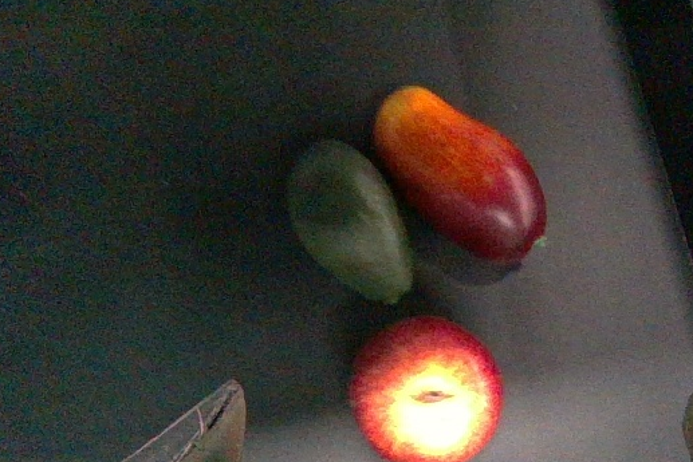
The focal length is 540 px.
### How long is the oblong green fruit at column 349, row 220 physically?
10.3 centimetres

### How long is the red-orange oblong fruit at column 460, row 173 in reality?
12.6 centimetres

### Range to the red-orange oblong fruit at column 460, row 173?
30.0 centimetres

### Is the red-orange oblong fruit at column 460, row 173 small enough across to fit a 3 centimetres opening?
No

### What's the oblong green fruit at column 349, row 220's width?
5.7 centimetres

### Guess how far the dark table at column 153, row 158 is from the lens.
33.6 centimetres

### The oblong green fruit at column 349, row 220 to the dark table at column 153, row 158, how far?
14.4 centimetres

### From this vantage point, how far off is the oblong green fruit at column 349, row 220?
29.4 centimetres

